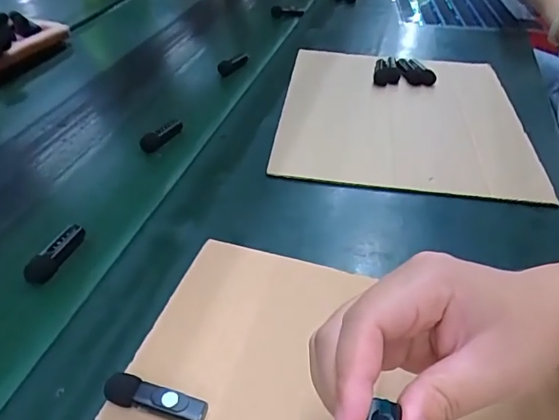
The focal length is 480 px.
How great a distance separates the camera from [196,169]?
0.521 m

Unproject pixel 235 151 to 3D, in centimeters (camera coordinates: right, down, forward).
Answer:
(-5.1, -6.7, 55.7)

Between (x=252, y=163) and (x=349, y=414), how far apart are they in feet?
1.284

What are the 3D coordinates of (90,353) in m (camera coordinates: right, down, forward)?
(-0.133, 0.101, 0.337)

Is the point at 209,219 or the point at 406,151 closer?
the point at 209,219

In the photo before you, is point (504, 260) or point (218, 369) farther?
point (504, 260)

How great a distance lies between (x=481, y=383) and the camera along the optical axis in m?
0.186

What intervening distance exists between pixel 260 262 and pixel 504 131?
517 millimetres

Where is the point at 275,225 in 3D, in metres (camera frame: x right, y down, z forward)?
(-0.003, 0.014, 0.457)

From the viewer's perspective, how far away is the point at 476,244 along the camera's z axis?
44.9 centimetres

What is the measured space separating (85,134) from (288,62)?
33.3 cm

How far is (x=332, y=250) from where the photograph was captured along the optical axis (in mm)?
427

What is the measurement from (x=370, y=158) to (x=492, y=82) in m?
0.208

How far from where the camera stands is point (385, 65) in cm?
69.6

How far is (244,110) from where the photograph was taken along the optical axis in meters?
0.645

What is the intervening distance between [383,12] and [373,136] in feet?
1.332

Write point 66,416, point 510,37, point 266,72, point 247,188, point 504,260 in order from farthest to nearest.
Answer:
point 510,37 > point 266,72 > point 247,188 > point 504,260 > point 66,416

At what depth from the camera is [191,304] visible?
365 millimetres

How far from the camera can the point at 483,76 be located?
27.97 inches

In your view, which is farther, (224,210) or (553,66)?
(553,66)

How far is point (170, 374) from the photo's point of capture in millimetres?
317

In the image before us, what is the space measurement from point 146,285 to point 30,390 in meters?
0.109

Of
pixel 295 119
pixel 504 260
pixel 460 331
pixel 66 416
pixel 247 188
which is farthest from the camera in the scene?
pixel 295 119
